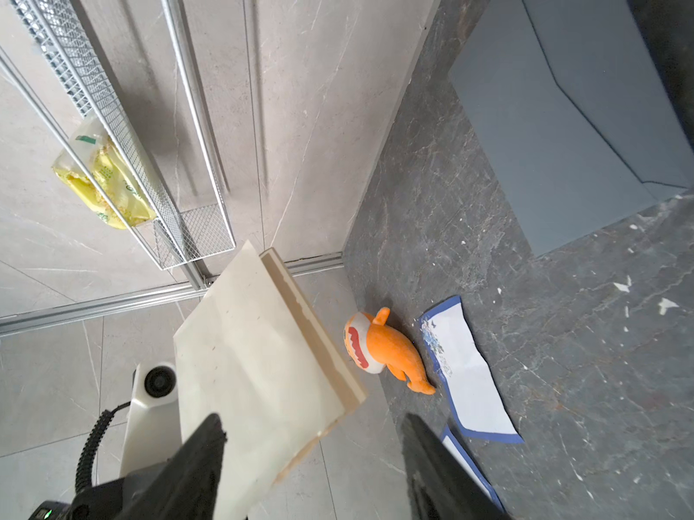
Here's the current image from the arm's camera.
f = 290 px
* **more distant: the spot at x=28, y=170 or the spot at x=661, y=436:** spot at x=28, y=170
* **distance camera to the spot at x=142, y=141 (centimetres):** 39.8
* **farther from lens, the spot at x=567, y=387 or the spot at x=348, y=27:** spot at x=348, y=27
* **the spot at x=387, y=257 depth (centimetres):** 59.0
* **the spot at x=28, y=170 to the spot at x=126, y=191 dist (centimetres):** 18.4
